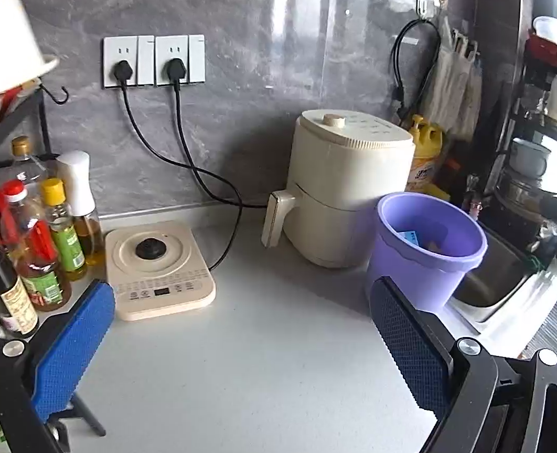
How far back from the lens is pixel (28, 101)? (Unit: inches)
12.0 inches
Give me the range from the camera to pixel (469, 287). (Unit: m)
0.813 meters
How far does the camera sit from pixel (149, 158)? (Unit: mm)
553 millimeters
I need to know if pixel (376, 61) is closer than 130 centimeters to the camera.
Yes
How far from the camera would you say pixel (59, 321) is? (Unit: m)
0.078 meters
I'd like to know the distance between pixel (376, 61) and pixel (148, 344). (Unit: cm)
73.7 centimeters
